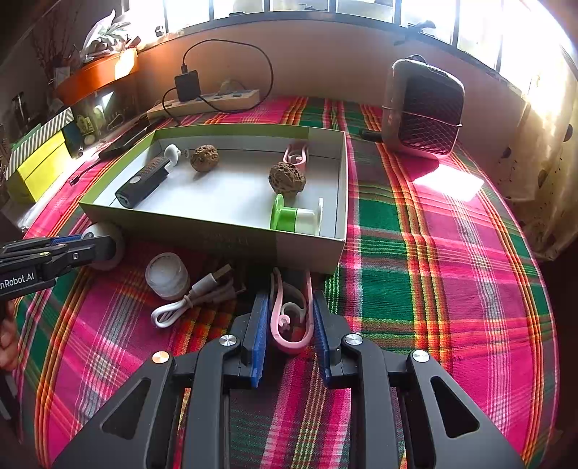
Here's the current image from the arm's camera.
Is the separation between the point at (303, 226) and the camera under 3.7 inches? nope
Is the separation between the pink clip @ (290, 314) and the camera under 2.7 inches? nope
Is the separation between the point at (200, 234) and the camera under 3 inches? nope
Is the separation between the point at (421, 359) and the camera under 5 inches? yep
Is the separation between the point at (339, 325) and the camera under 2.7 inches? nope
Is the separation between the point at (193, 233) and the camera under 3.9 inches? nope
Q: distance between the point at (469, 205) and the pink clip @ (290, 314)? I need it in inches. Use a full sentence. The distance of the point at (469, 205) from the pink clip @ (290, 314) is about 9.4 inches.
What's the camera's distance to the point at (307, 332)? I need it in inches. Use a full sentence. The depth of the point at (307, 332) is 4.2 inches.
